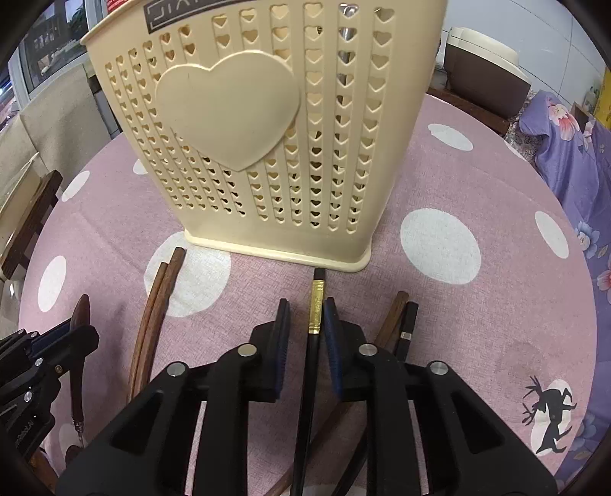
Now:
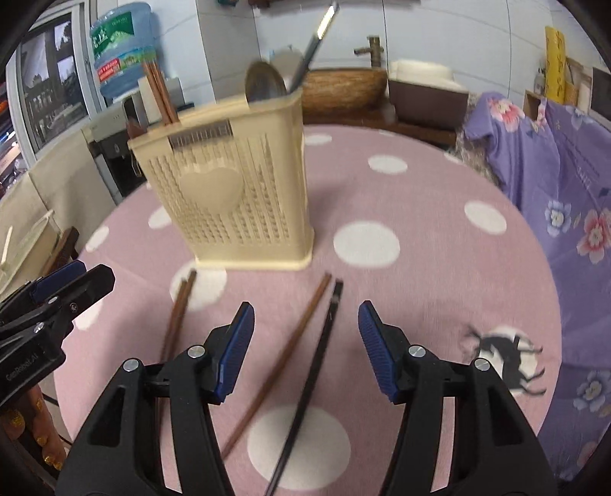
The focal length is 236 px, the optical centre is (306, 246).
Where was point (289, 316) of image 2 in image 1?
hidden
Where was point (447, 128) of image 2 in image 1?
[500, 114]
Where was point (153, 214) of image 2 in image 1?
hidden
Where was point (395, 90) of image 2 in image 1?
[454, 57]
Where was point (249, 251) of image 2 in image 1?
[273, 232]
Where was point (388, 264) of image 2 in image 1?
[468, 281]
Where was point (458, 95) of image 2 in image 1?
[522, 83]
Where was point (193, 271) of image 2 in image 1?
[180, 250]
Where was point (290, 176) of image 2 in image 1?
[406, 113]
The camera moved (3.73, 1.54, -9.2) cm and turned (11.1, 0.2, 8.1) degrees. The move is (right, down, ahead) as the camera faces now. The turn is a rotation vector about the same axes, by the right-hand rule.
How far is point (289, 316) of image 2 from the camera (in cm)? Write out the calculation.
Same point in image 1: hidden, so can't triangulate
Depth by eye ~ 19.4 cm
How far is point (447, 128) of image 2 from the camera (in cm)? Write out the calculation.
Same point in image 1: (500, 114)
Lens distortion: too large to triangulate
Depth by eye ~ 49.2 cm
